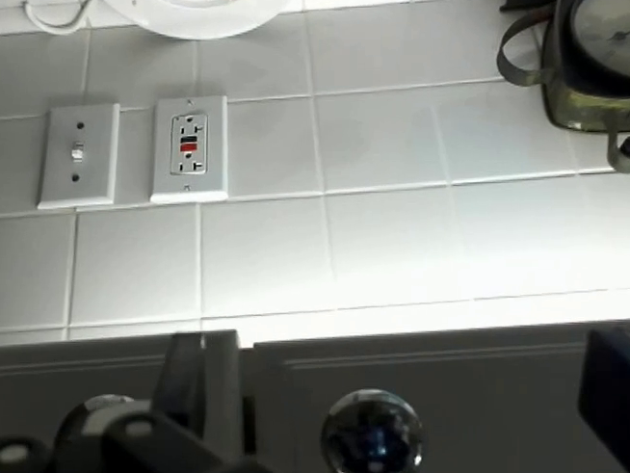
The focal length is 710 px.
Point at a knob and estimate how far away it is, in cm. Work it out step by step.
Pixel: (370, 428)
Endpoints: (321, 442), (423, 442)
Apparent size = 423 - 321 = 102 px
Physical size: about 3.0 cm
Depth = focal length * physical size / apparent size = 710 * 3.0 / 102 = 20.9 cm
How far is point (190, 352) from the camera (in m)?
0.14
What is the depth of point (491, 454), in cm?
21.6
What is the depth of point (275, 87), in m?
0.67
